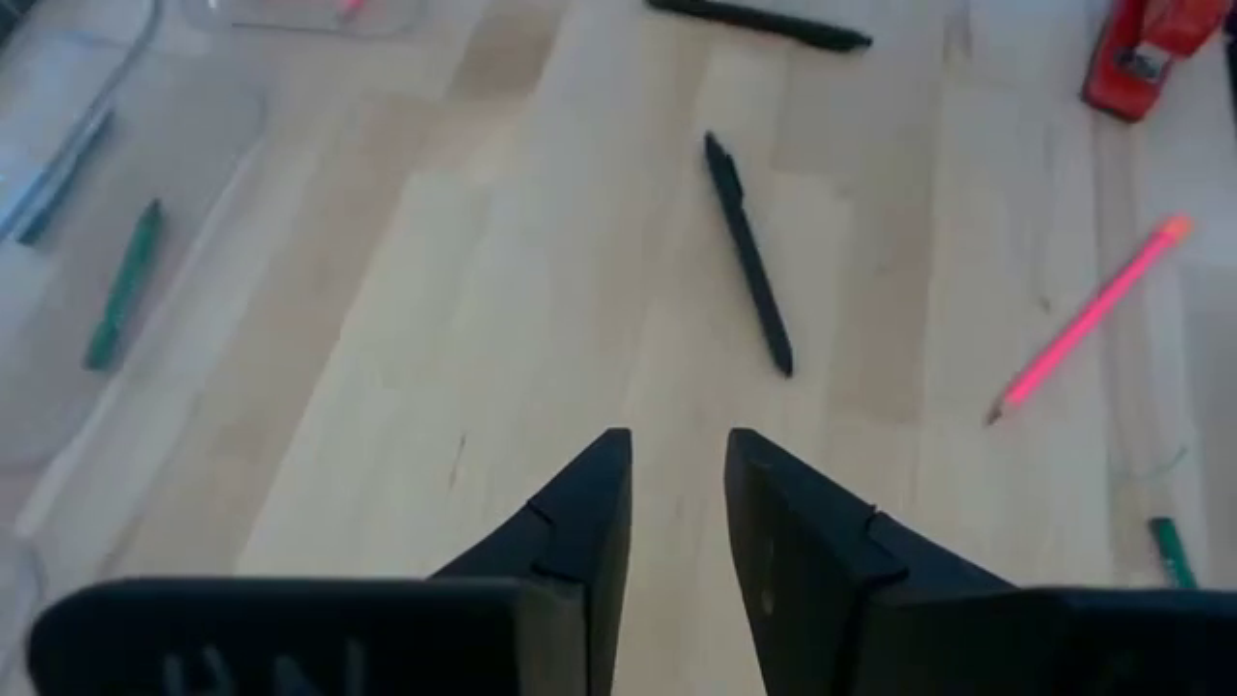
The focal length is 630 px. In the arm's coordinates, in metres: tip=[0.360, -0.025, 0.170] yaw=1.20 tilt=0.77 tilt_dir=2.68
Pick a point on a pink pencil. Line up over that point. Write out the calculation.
Pink pencil: at (1174, 231)
Spot straight below the gripper: (613, 566)
Error right in the picture ≈ 0.317 m
Error up in the picture ≈ 0.178 m
Picture right, in the arm's axes = (cos(yaw), sin(yaw)) = (cos(1.20), sin(1.20)) = (0.362, 0.932)
Picture up, in the arm's axes = (-sin(yaw), cos(yaw)) = (-0.932, 0.362)
Move = error right · picture right + error up · picture up = 0.317 · (0.362, 0.932) + 0.178 · (-0.932, 0.362) = (-0.051, 0.360) m
Target = tip + move = (0.360, -0.025) + (-0.051, 0.360) = (0.309, 0.335) m
Length of the move = √((-0.051)² + 0.360²) = 0.364 m
Lined up to begin with (within 0.02 m)? 0.364 ≥ 0.02, so no
